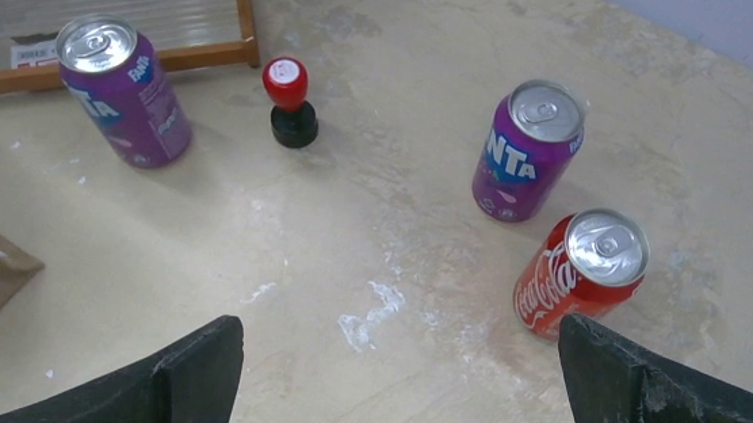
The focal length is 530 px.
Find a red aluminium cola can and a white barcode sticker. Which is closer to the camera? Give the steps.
Red aluminium cola can: pixel (587, 270), depth ≈ 32.1 cm
White barcode sticker: pixel (26, 56), depth ≈ 47.0 cm
Compare the depths: 32.1 < 47.0
Answer: red aluminium cola can
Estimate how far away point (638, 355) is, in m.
0.108
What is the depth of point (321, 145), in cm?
47.9
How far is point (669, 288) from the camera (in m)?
0.447
